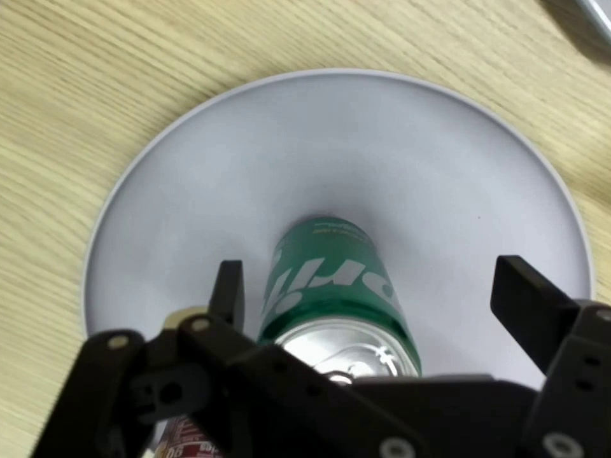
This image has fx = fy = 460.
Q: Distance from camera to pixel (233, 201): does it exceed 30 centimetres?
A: nope
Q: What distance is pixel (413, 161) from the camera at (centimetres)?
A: The camera is 23.0 centimetres from pixel (413, 161).
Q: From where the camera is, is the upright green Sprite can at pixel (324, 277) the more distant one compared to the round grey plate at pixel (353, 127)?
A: nope
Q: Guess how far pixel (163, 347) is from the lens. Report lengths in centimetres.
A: Close to 10.9 centimetres.
